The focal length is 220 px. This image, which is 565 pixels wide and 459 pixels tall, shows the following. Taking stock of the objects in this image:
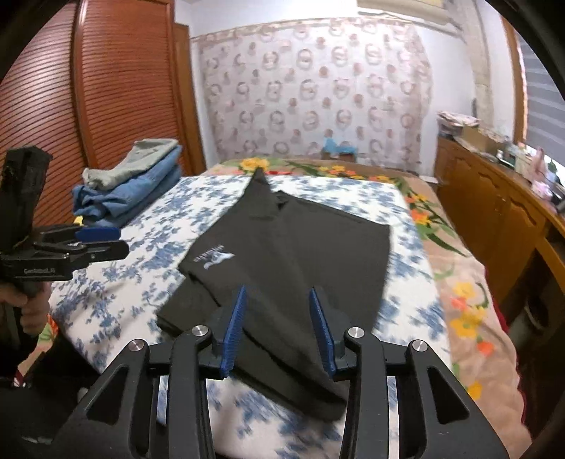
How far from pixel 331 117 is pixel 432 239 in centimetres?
159.9

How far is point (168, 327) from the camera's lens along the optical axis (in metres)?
0.175

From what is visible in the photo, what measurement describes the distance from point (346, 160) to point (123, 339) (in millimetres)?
1905

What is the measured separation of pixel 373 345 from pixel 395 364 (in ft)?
0.039

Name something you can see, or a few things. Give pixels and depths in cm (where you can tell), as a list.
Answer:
- louvred wooden door (106,88)
- pants (293,254): 24.6 cm

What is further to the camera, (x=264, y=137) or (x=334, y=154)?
(x=264, y=137)

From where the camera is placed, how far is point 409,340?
15.2 centimetres

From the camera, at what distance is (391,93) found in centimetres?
144.3

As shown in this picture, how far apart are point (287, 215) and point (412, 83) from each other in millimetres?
2035

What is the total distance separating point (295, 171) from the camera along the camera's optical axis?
1.302 meters

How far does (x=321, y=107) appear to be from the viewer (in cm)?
176.7

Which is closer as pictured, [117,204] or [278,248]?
[278,248]

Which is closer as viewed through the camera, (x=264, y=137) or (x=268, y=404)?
(x=268, y=404)

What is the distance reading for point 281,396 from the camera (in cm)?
13.0

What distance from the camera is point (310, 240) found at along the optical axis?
270 millimetres

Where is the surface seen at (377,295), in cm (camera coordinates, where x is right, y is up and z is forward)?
(10.0, -6.1, 19.4)

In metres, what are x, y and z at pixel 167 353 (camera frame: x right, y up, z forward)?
(-0.040, -0.044, 0.064)

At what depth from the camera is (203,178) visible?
520mm
